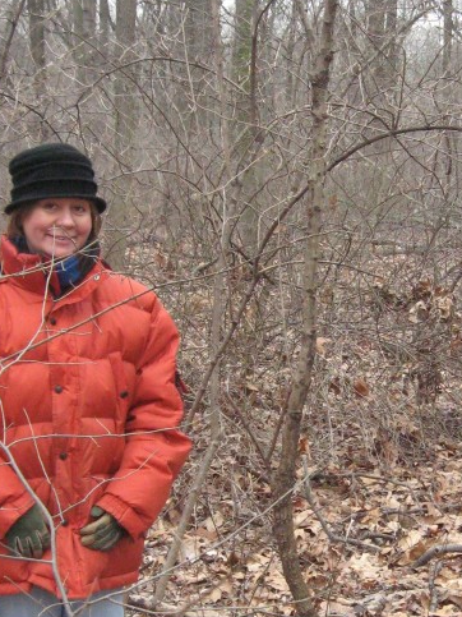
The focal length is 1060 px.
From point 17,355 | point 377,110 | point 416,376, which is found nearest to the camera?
point 17,355

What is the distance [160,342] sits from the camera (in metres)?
3.31

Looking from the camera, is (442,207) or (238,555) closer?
(238,555)

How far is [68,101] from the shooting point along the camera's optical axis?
312 inches

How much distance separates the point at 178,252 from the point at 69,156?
10.7 feet

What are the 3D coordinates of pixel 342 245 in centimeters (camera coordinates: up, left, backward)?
(43, -76, -726)

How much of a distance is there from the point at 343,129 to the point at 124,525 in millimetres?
2389

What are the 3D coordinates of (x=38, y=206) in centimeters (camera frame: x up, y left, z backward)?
(29, 56, -320)

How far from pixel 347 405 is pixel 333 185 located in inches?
73.6

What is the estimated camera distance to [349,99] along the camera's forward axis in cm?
673

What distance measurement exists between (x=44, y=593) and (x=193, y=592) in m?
1.94

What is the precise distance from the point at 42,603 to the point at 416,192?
5.04 metres

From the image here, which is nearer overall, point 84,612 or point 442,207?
point 84,612

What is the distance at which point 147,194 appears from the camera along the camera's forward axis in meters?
7.39

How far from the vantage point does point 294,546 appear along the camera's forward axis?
126 inches

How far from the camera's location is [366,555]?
5.56 metres

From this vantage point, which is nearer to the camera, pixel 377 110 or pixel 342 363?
pixel 377 110

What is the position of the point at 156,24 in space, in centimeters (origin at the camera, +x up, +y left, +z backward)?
(170, 44, -660)

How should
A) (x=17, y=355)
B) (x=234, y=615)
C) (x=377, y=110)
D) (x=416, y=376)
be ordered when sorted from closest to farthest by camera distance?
1. (x=17, y=355)
2. (x=234, y=615)
3. (x=377, y=110)
4. (x=416, y=376)

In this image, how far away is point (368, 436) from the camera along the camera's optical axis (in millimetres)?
6773

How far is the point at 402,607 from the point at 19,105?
135 inches

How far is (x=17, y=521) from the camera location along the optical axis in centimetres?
302

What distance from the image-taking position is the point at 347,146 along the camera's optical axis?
647cm
